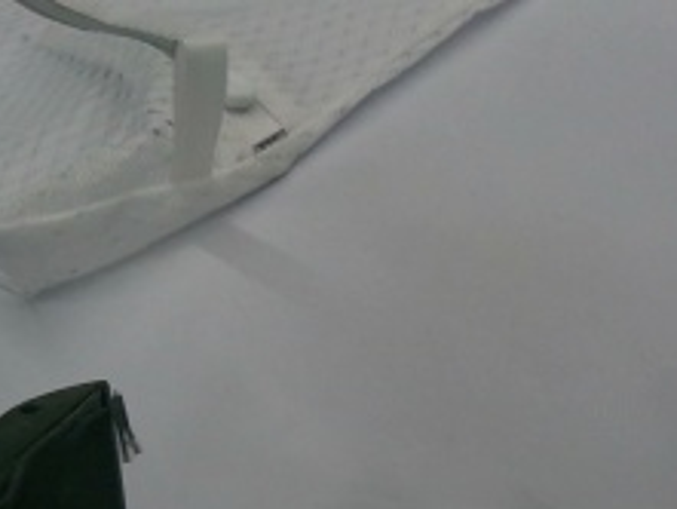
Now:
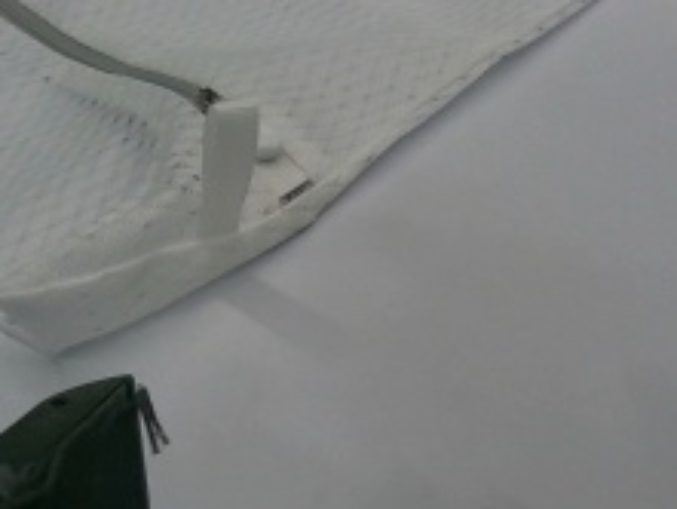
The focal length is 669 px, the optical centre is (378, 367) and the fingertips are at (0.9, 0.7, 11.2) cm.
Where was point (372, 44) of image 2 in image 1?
[346, 2]
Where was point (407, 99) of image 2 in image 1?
[381, 53]
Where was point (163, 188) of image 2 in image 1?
[137, 133]
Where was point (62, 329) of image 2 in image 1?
[37, 269]
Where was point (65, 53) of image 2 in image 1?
[44, 13]
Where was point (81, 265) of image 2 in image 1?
[55, 203]
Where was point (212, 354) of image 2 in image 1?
[188, 298]
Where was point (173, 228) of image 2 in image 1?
[146, 171]
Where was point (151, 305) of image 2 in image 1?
[126, 247]
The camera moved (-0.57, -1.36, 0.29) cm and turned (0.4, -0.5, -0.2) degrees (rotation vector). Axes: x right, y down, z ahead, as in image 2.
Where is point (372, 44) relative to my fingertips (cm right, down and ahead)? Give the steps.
In image 1: (346, 2)
Lens distortion: small
Without the rotation = (346, 2) rotated by (-0.4, 0.5, 0.2) degrees = (353, 8)
Shift in y = 8 − 44 = -36 px
Pixels from centre = 8 − 367 = -359 px
Depth = (focal length × move down − pixels from centre × move ahead) ÷ shift = (669 × (-1.36) − (-359) × 0.29) ÷ (-36) = (-909.84 − (-104.11)) ÷ (-36) = -805.73 ÷ (-36) = 22.4 cm
Right of the camera = (x − centre x) × depth ÷ focal length = (372 − 378) × 22.4 ÷ 669 = -0.2 cm
Down from the camera = (y − centre y) × depth ÷ focal length = (44 − 367) × 22.4 ÷ 669 = -10.8 cm
Offset = (right, down, depth) − fingertips = (-0.2, -10.8, 22.4) − (0.9, 0.7, 11.2) = (-1.1, -11.5, 11.2) cm
Is that point where the fingertips would close? no
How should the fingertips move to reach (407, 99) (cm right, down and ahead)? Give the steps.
In image 1: (381, 53)
Lens distortion: small
Without the rotation = (381, 53) rotated by (-0.4, 0.5, 0.2) degrees = (388, 59)
Shift in y = 59 − 99 = -40 px
Pixels from centre = 59 − 367 = -308 px
Depth = (focal length × move down − pixels from centre × move ahead) ÷ shift = (669 × (-1.36) − (-308) × 0.29) ÷ (-40) = (-909.84 − (-89.32)) ÷ (-40) = -820.52 ÷ (-40) = 20.5 cm
Right of the camera = (x − centre x) × depth ÷ focal length = (407 − 378) × 20.5 ÷ 669 = 0.9 cm
Down from the camera = (y − centre y) × depth ÷ focal length = (99 − 367) × 20.5 ÷ 669 = -8.2 cm
Offset = (right, down, depth) − fingertips = (0.9, -8.2, 20.5) − (0.9, 0.7, 11.2) = (0.0, -8.9, 9.3) cm
Is that point where the fingertips would close? no
